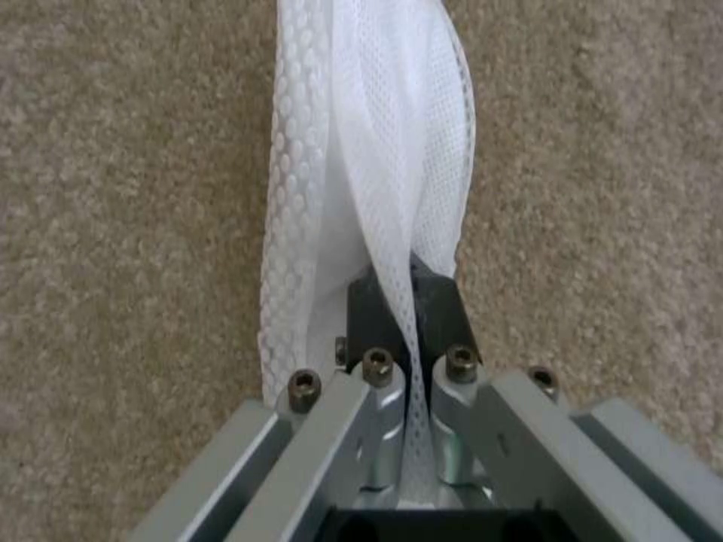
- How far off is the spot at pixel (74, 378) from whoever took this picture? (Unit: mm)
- Somewhere near 127 millimetres.
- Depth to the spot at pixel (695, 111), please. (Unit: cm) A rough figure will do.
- Depth: 14 centimetres.
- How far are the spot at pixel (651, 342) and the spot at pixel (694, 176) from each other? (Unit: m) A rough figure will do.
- 0.05 metres or so.
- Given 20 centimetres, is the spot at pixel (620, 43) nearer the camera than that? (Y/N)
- Y.
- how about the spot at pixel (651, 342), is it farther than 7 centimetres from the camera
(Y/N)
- Y.
